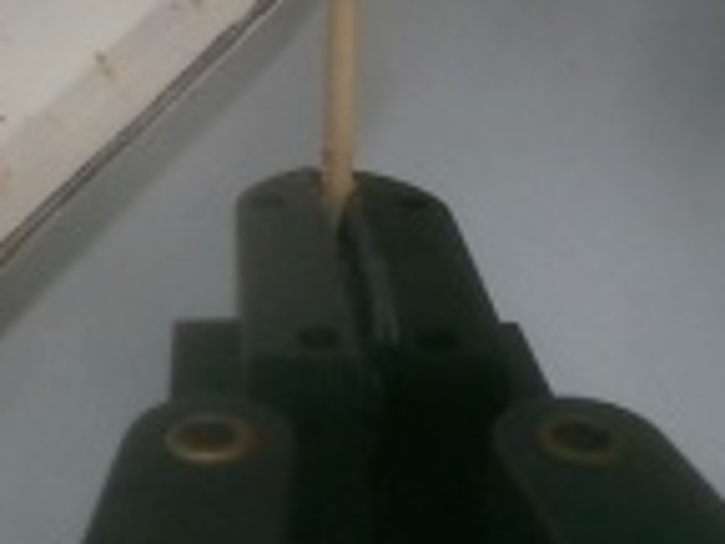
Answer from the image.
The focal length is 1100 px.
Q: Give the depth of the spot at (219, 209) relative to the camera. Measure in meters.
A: Around 0.15 meters.
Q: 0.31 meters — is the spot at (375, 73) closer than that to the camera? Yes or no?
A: yes
